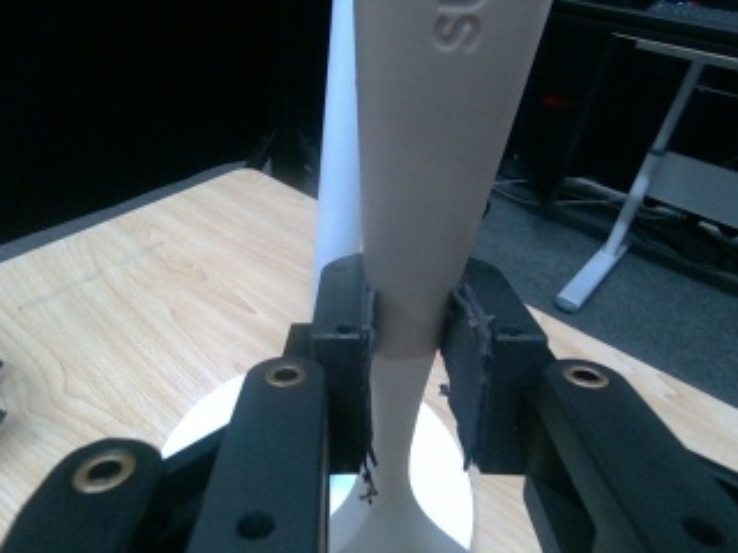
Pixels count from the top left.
Question: Where along the depth axis is the spatula handle near 434,173, counting from the camera?
Answer: 7.2 cm.

Question: For this image, is point 686,127 less than 300 cm away from the camera? Write 1 for yes and 0 for no.
Answer: 1

Question: Point 321,397 is less than 8 cm from camera, true? Write 1 for yes and 0 for no.
Answer: 1

Question: Quick one: depth of point 407,187?
Answer: 7.4 cm.

Question: How far back from the lens is point 268,116?
Answer: 156.9 cm.

